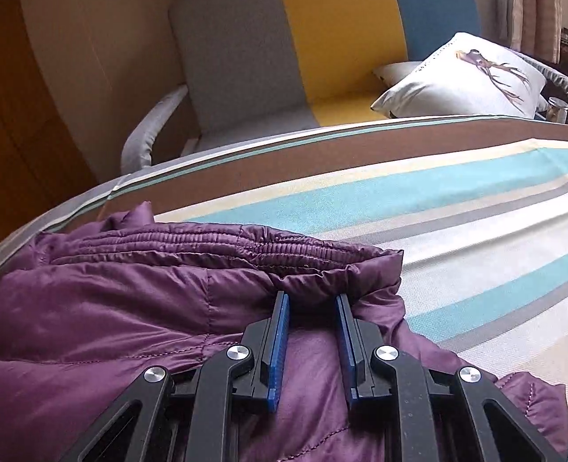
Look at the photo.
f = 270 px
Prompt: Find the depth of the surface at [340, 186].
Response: Approximately 18.7 cm.

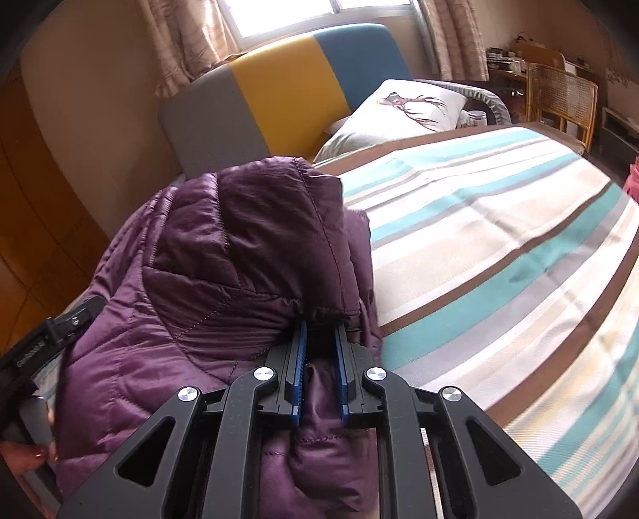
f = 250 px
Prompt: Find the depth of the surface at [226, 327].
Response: Approximately 11.3 cm.

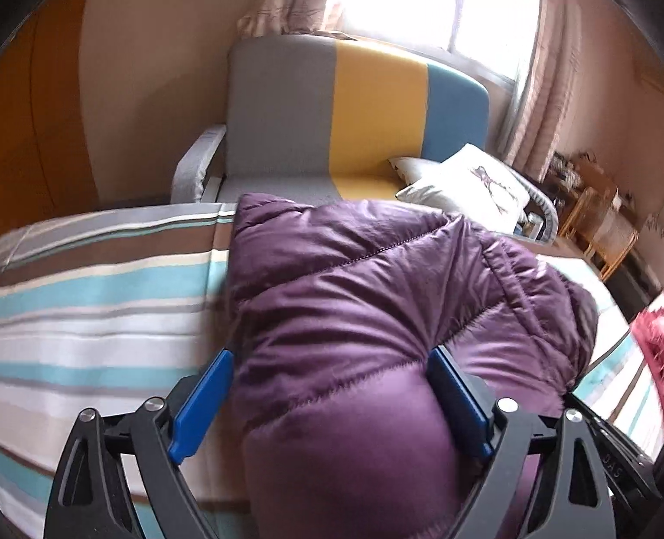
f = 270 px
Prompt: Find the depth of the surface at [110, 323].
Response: Approximately 17.1 cm.

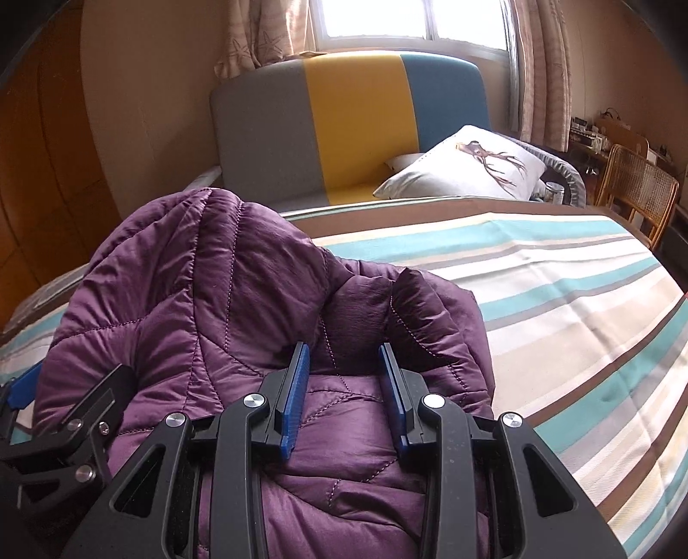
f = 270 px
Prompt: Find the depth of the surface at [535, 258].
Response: Approximately 20.6 cm.

